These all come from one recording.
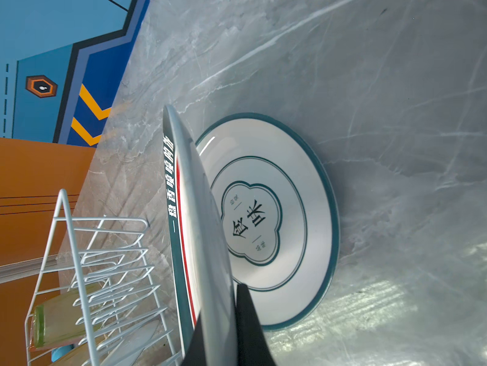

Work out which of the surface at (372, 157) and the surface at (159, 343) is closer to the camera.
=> the surface at (372, 157)
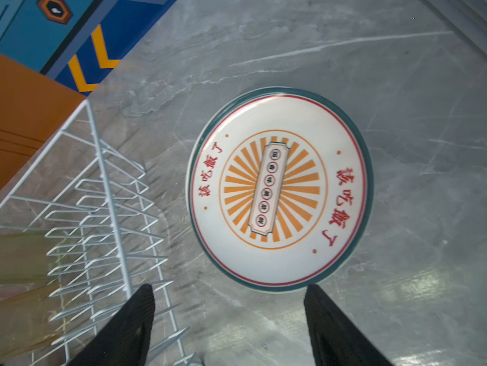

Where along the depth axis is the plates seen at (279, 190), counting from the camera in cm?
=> 20.5 cm
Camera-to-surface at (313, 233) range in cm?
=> 18.5 cm
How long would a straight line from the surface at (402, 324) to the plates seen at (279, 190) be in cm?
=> 14.2 cm
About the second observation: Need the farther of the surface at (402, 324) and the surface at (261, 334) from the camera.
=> the surface at (261, 334)
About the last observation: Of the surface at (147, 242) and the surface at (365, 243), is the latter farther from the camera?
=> no
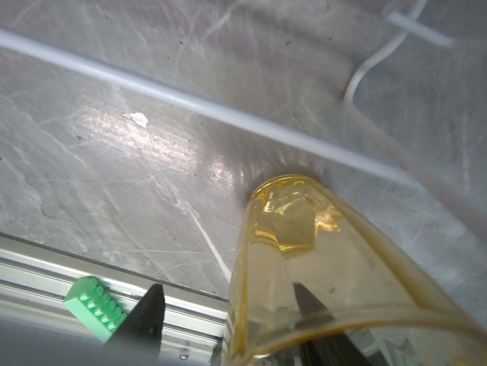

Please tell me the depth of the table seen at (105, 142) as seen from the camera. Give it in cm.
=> 11.9 cm
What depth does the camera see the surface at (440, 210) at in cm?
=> 15.0 cm
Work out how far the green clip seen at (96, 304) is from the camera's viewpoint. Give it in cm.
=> 16.8 cm
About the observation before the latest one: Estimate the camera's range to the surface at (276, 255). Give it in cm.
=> 19.4 cm
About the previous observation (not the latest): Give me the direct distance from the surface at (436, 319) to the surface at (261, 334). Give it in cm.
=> 15.0 cm
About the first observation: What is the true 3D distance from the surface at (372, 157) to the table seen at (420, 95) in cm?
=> 4.1 cm
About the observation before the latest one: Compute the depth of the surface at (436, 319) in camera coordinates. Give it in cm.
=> 17.2 cm
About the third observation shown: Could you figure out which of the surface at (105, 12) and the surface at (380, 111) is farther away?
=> the surface at (380, 111)
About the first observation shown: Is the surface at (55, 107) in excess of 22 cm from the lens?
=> yes
